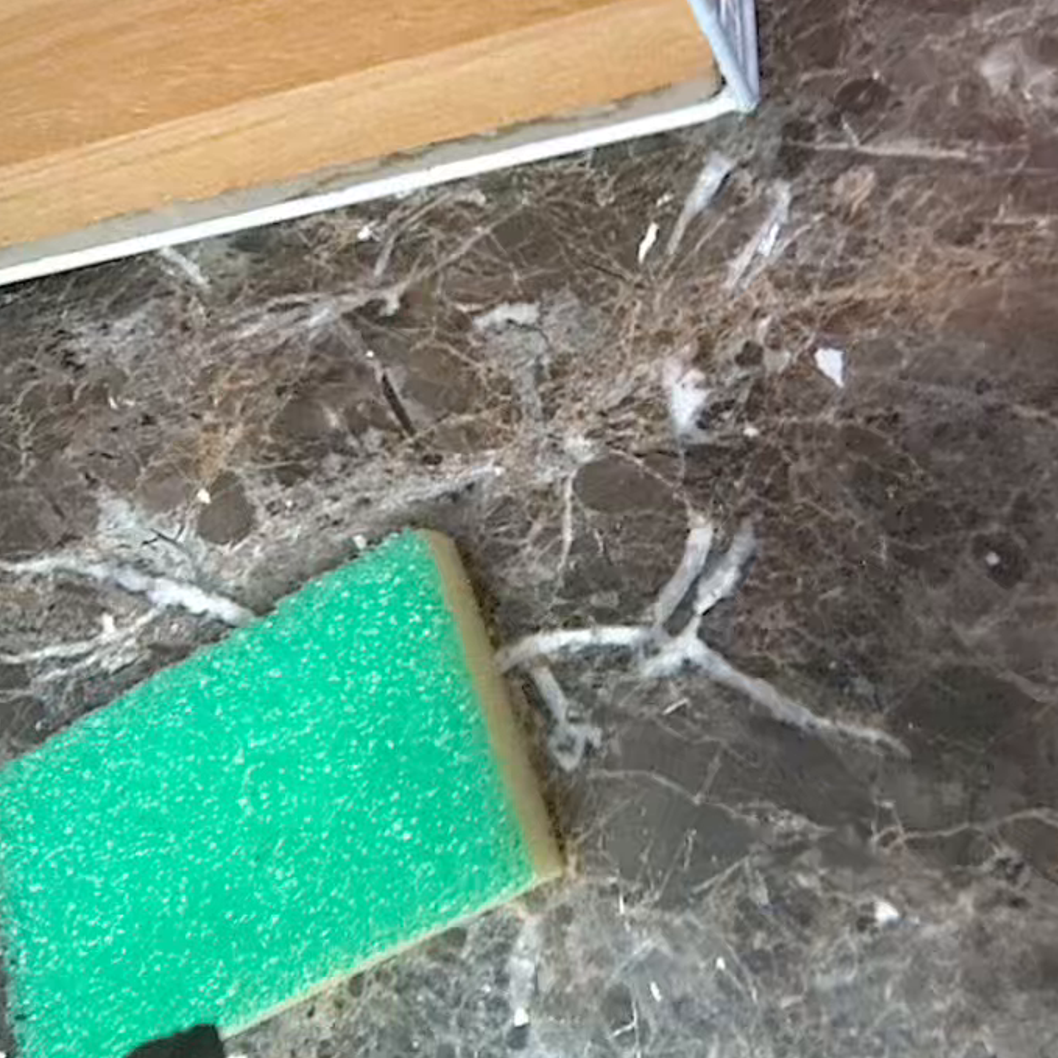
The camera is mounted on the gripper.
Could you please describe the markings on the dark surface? It has irregular white and brownish veins running through it.
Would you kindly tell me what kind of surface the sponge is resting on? A dark, marble-look surface
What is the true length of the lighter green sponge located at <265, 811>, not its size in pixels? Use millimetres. 120
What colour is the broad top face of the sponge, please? The top face of the sponge is bright green.
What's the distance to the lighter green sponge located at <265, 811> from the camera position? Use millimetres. 208
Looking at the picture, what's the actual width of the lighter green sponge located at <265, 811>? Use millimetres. 69
